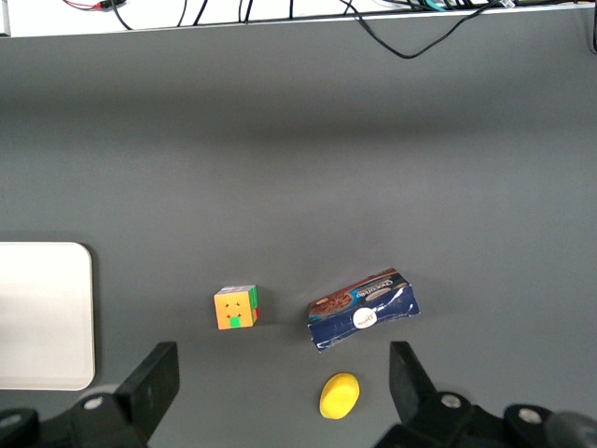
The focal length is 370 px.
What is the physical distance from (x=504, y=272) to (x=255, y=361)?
0.45m

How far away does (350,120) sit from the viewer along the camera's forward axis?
609 mm

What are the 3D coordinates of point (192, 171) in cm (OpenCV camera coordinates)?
(-18.7, -8.4, 62.0)

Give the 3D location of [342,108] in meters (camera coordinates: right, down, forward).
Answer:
(0.063, -0.185, 0.608)

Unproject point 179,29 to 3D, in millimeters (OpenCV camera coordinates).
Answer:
(-204, -313, 608)

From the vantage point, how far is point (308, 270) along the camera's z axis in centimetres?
62.5

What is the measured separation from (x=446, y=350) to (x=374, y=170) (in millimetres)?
329

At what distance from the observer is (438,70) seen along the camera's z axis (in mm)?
600

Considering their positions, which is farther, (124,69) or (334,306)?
(124,69)

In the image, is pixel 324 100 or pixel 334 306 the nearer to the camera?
pixel 334 306

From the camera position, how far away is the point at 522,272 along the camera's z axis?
2.033 ft

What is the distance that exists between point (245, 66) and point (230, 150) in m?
0.14

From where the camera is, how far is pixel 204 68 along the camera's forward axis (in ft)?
2.00

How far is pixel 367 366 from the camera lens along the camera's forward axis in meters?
0.64

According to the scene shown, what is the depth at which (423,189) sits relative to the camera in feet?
2.01

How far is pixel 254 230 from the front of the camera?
62.3 cm

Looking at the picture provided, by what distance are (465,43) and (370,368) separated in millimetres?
557

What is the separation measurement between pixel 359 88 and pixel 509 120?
0.25 metres

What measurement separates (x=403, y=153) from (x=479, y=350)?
35.6cm

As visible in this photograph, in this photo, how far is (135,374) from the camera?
0.378 feet

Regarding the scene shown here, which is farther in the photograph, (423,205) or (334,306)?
(423,205)
